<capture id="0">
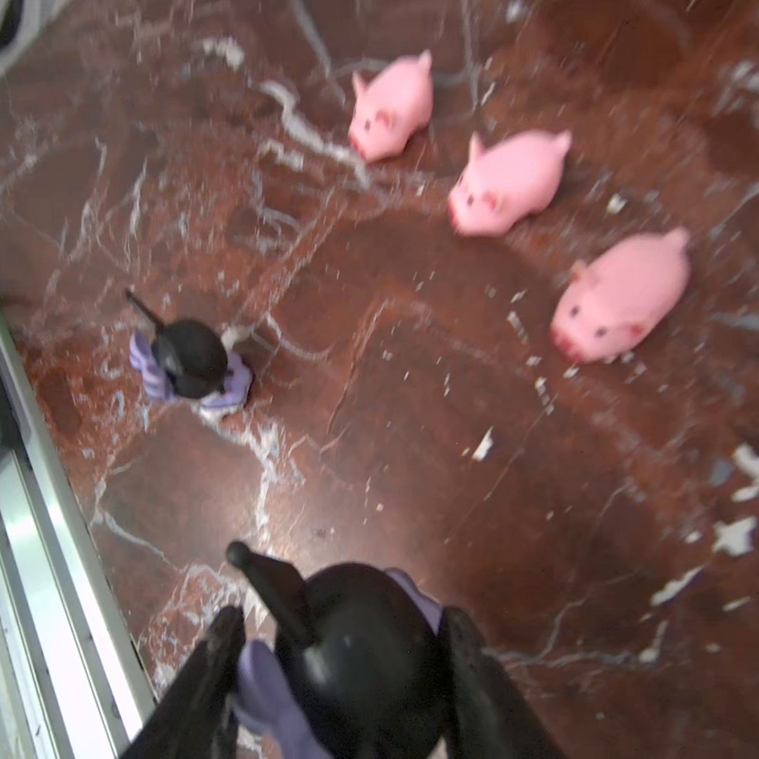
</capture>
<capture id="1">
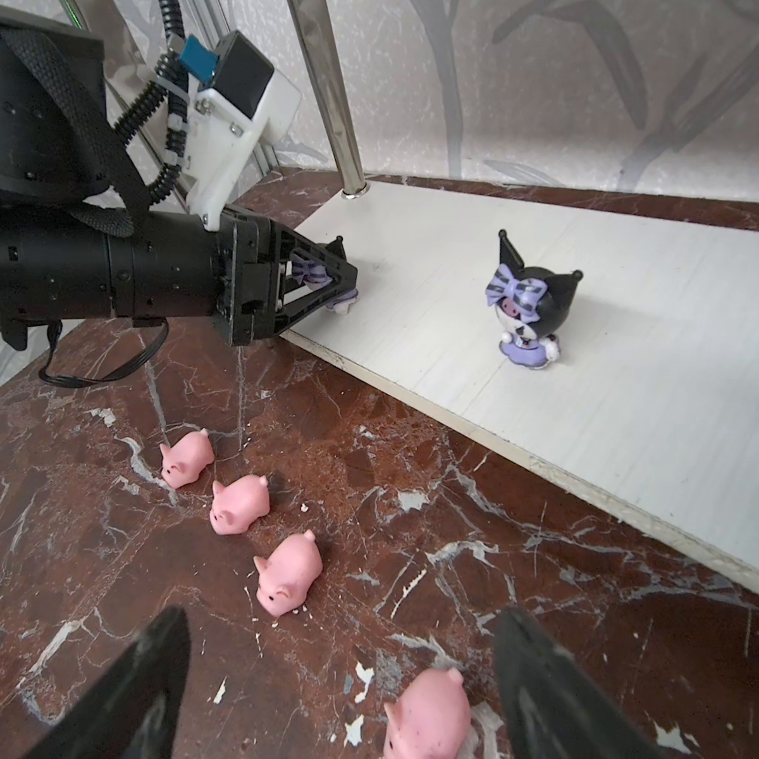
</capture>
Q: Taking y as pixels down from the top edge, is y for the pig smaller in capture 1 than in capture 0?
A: No
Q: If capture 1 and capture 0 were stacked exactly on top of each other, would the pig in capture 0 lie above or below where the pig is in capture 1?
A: Above
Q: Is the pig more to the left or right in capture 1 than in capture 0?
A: Left
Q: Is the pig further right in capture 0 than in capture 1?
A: Yes
